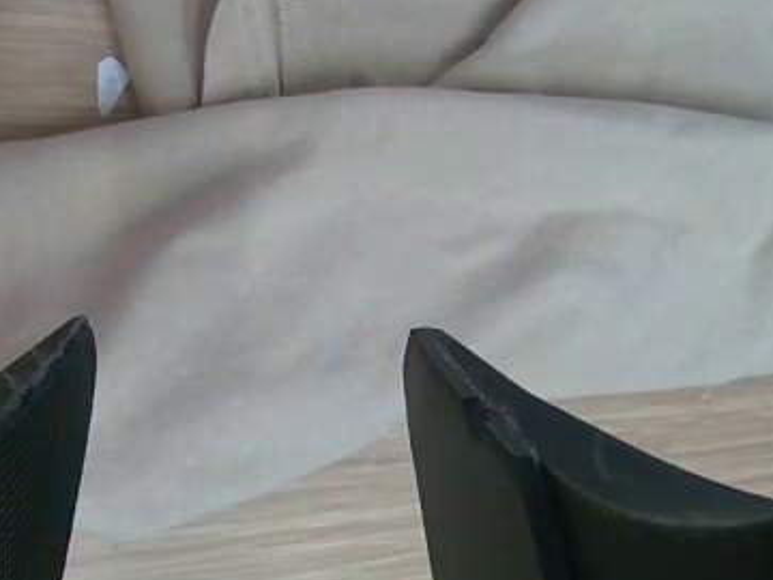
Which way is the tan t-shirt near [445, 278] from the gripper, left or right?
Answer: right
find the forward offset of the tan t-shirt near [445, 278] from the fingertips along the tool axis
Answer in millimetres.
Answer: 94 mm or so.
